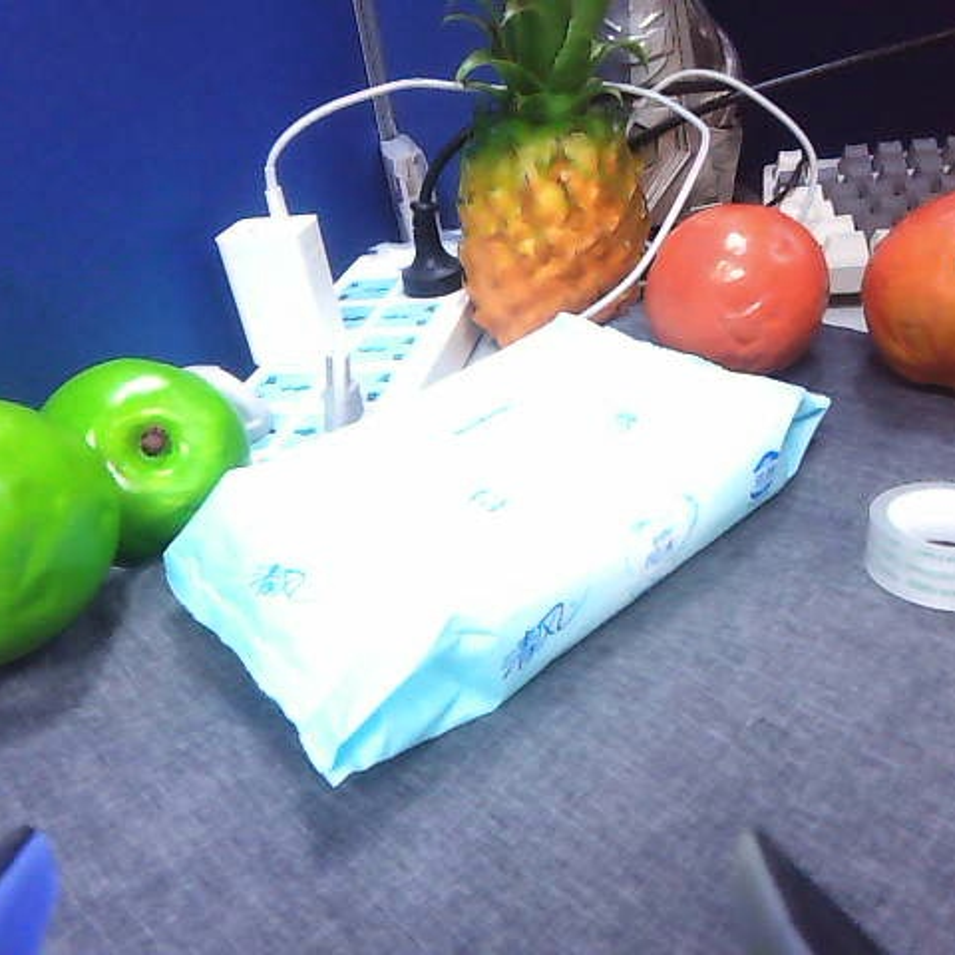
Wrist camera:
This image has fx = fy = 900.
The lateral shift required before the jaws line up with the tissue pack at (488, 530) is 1.1 centimeters right.
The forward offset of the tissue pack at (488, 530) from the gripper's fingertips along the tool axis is 16.2 centimeters.
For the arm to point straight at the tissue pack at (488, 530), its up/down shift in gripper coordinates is 6.4 centimeters down.
